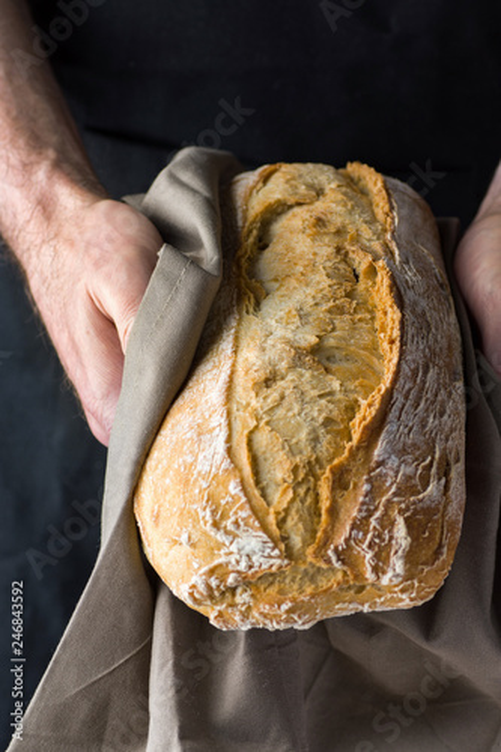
The loaf of bread seen at (315, 411) measures 5.2 inches across.
The loaf of bread seen at (315, 411) appears at a camera distance of 22.0 inches.
